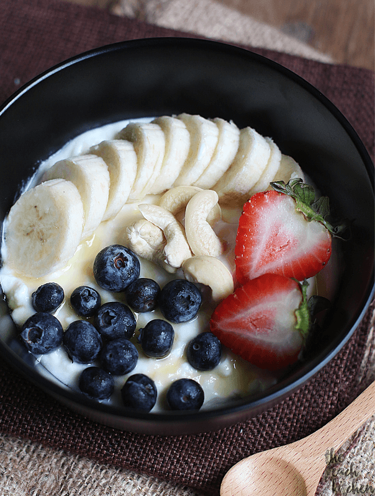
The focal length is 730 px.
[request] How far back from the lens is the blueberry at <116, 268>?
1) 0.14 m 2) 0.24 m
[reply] 2
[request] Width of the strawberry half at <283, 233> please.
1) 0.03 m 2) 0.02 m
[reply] 1
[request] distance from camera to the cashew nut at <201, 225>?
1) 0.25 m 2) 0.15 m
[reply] 1
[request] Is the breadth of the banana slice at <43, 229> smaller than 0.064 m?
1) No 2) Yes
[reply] 2
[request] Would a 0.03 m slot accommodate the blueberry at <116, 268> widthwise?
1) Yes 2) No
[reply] 1
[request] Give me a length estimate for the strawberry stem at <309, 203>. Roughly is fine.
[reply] 0.03 m
